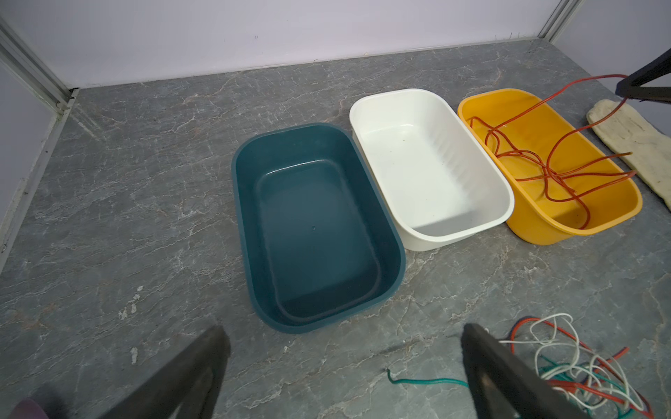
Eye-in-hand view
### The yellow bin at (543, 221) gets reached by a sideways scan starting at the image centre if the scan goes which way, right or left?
right

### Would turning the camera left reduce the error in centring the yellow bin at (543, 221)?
no

